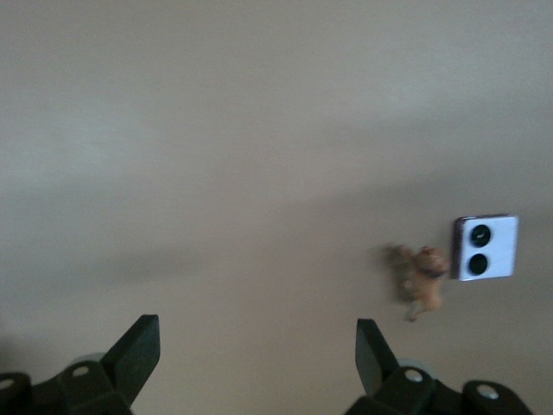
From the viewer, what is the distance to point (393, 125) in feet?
1.334

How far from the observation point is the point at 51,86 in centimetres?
36.6

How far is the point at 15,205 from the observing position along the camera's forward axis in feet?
1.284

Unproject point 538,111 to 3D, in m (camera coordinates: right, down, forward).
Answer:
(0.327, -0.125, 0.418)

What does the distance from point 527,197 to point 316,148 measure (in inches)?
11.57

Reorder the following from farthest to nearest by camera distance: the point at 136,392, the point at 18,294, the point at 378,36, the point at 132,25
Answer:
1. the point at 18,294
2. the point at 378,36
3. the point at 132,25
4. the point at 136,392

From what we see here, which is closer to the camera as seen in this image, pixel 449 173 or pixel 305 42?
pixel 305 42

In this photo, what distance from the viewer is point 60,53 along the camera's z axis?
1.181 ft

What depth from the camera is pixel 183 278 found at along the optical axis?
16.84 inches

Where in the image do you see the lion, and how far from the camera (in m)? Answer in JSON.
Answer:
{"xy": [422, 278], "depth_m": 0.402}

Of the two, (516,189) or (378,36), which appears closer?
(378,36)

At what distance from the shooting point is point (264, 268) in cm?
43.3

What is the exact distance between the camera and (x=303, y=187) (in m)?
0.414

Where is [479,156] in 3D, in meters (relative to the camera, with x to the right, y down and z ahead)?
(0.256, -0.070, 0.424)

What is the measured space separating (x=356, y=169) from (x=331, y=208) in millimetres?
57

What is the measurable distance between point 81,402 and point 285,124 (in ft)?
1.149

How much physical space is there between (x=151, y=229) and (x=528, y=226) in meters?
0.497

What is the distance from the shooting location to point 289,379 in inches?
18.58
